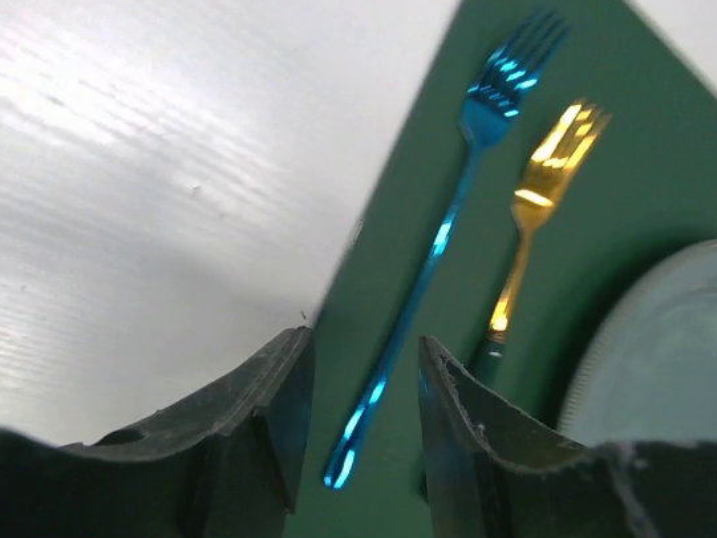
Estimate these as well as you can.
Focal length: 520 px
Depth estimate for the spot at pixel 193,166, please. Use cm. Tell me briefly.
In this image, the depth of the spot at pixel 193,166 is roughly 18.2 centimeters.
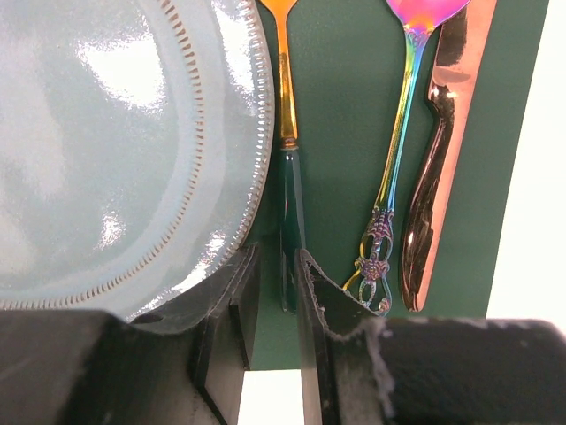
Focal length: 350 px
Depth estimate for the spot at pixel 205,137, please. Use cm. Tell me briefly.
In this image, the depth of the spot at pixel 205,137 is roughly 13.4 centimeters.
